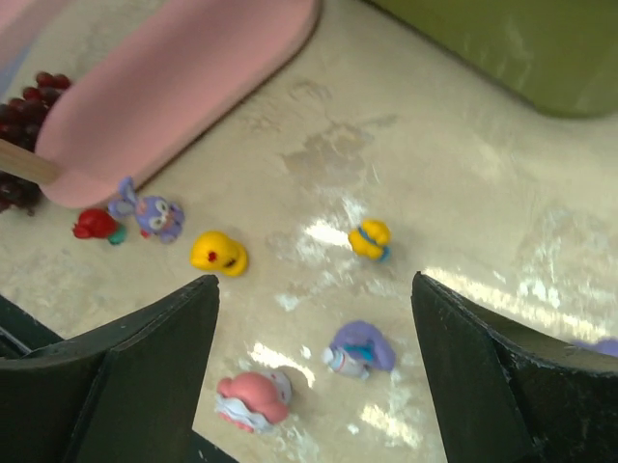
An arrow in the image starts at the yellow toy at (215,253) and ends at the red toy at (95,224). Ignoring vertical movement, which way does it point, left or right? left
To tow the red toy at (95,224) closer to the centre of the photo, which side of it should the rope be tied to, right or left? right
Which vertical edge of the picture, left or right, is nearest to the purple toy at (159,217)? left
